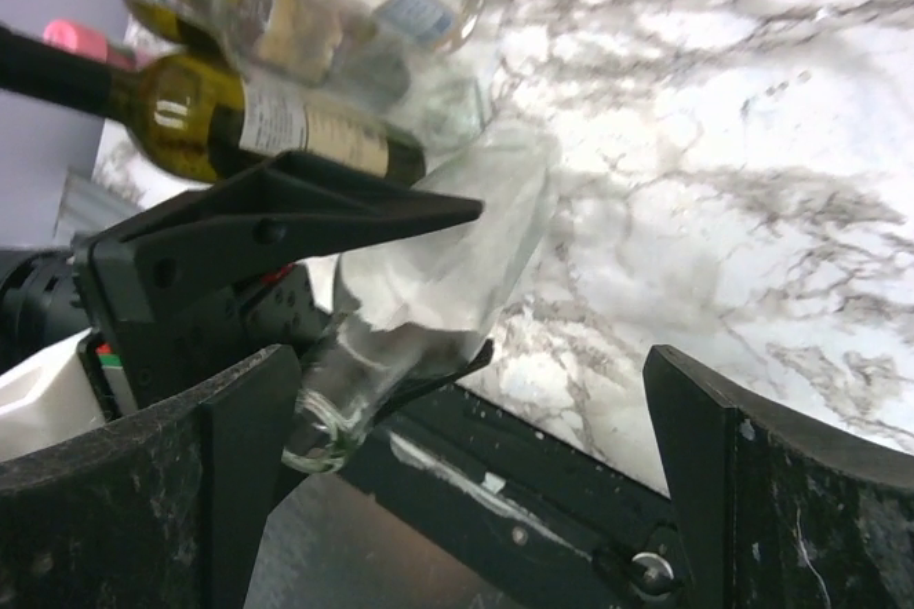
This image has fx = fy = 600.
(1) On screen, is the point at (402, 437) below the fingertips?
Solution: yes
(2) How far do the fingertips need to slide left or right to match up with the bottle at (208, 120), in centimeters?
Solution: left 14.9 cm
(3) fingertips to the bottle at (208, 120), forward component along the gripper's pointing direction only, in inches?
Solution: 7.6 in
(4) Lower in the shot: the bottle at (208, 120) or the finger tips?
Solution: the finger tips
